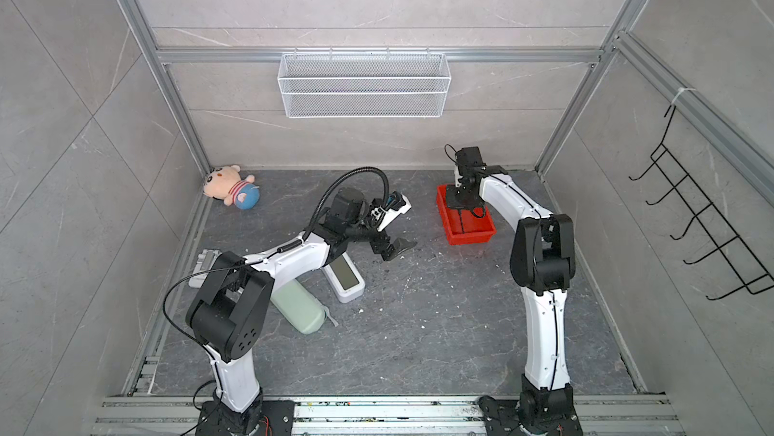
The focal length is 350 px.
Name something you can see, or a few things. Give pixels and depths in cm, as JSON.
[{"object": "pink plush pig toy", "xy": [227, 184], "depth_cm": 109.0}, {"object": "white wire mesh basket", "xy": [309, 90], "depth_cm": 90.2}]
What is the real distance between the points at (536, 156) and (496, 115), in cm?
26.3
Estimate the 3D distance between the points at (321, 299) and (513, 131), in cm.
81.8
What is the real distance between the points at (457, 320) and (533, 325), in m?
0.259
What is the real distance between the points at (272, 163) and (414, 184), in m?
0.510
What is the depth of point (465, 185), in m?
0.833
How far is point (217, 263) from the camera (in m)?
0.511
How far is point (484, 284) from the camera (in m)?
0.959
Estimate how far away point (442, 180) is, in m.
1.203
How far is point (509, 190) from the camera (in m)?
0.722
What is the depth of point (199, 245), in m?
1.042
